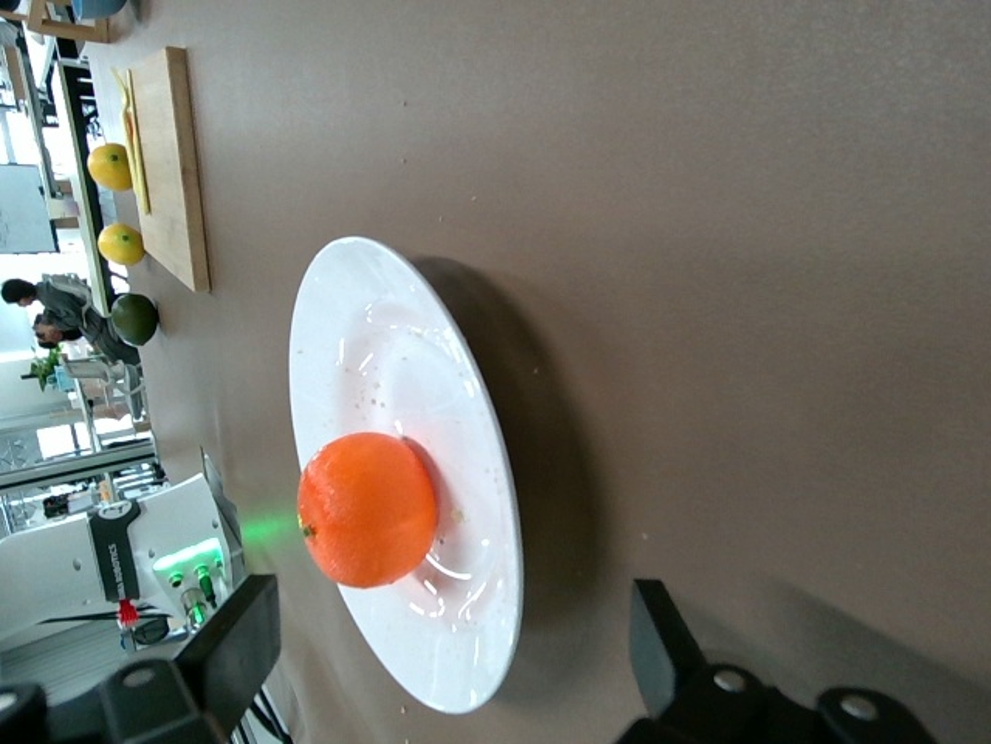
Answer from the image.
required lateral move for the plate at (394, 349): left
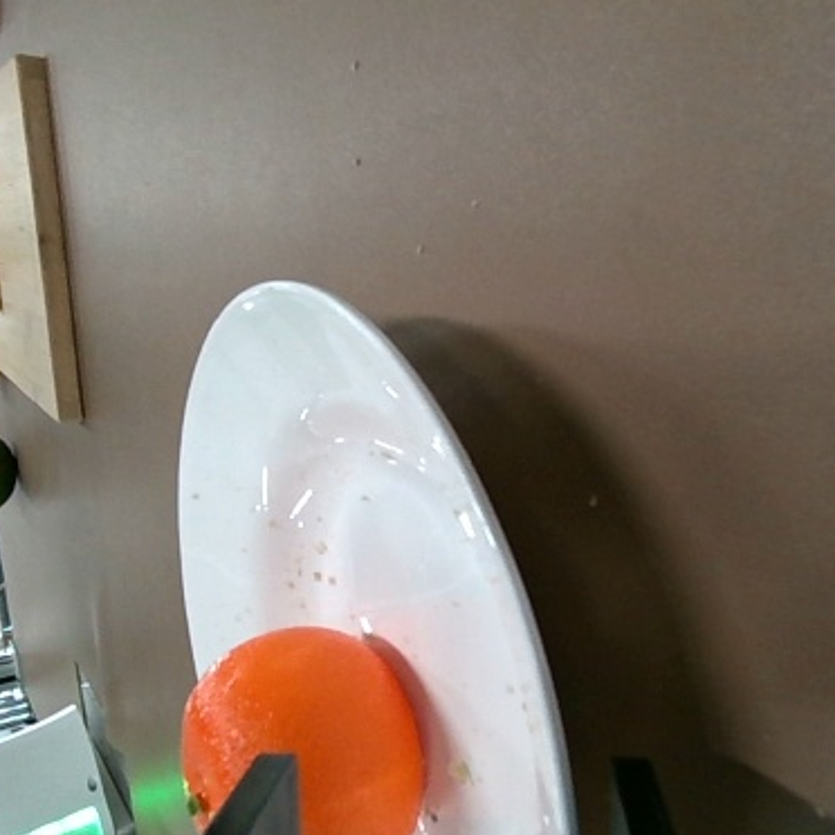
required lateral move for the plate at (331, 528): left
